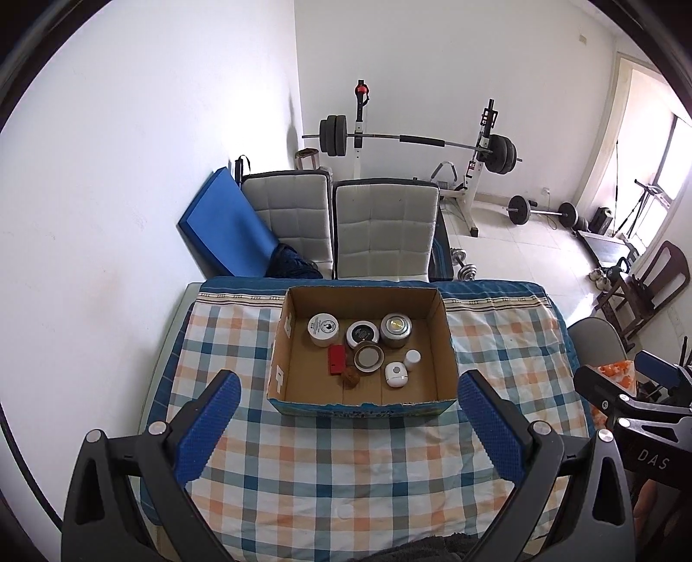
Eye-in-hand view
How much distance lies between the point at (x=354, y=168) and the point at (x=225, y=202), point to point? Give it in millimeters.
1413 mm.

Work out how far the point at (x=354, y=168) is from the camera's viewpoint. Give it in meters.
1.970 m.

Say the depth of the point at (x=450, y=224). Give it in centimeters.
208.4 cm.

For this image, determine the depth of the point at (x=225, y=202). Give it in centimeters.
82.9 cm.

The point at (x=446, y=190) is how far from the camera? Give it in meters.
2.167 m.

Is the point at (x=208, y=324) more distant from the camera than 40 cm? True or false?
True.

